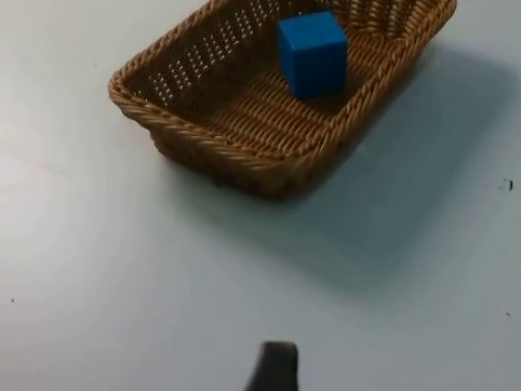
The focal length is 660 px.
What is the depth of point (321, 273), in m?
0.473
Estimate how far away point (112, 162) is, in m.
0.558
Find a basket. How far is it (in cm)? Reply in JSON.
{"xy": [204, 89], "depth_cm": 59.9}
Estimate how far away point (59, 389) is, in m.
0.421
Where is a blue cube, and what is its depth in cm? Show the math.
Pixel: (312, 42)
Endpoints: (306, 15), (321, 94)
Size in the image = √((321 − 306)² + (94 − 15)²) = 80 px
Real size ≈ 6.9 cm
Distance = focal length × real size / size in the image = 660 × 6.9 / 80 = 56.9 cm
